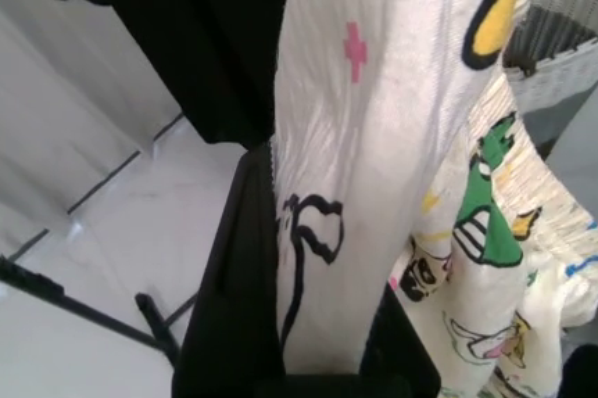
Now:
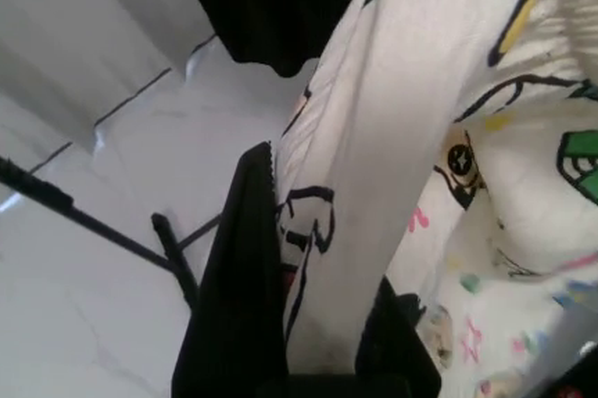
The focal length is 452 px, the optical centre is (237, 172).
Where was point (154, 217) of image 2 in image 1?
[138, 297]
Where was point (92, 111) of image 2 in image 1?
[66, 197]
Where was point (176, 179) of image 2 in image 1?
[156, 257]
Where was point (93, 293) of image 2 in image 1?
[80, 383]
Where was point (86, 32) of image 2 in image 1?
[59, 125]
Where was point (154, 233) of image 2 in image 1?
[140, 314]
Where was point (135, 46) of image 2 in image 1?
[106, 133]
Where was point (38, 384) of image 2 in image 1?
out of view
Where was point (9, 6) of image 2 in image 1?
out of view
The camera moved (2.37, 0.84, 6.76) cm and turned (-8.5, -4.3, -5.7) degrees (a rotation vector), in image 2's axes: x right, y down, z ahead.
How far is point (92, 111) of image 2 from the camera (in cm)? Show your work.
Same point in image 1: (66, 197)
Lens distortion: small
Without the rotation = (66, 197) rotated by (8.5, 4.3, 5.7) degrees = (105, 115)
Parallax in x = 105 − 92 = 13 px
Pixels from centre = 105 − 237 = -132 px
Depth = (focal length × move right − pixels from centre × move ahead) ÷ parallax = (452 × 2.37 − (-132) × 6.76) ÷ 13 = (1071.24 − (-892.32)) ÷ 13 = 1963.56 ÷ 13 = 151.0 cm
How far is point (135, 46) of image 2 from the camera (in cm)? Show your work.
Same point in image 1: (106, 133)
Lens distortion: small
Without the rotation = (106, 133) rotated by (8.5, 4.3, 5.7) degrees = (147, 54)
Parallax in x = 147 − 135 = 12 px
Pixels from centre = 147 − 237 = -90 px
Depth = (focal length × move right − pixels from centre × move ahead) ÷ parallax = (452 × 2.37 − (-90) × 6.76) ÷ 12 = (1071.24 − (-608.4)) ÷ 12 = 1679.64 ÷ 12 = 140.0 cm
